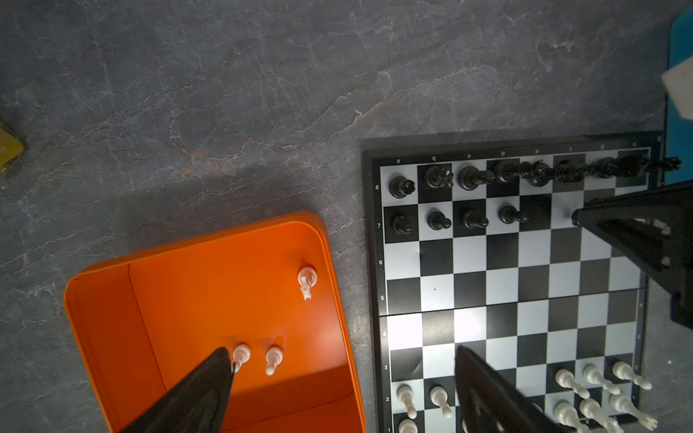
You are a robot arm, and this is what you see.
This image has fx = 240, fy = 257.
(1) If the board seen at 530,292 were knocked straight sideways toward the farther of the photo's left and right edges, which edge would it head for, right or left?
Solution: Left.
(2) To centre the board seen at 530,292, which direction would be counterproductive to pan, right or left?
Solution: Left.
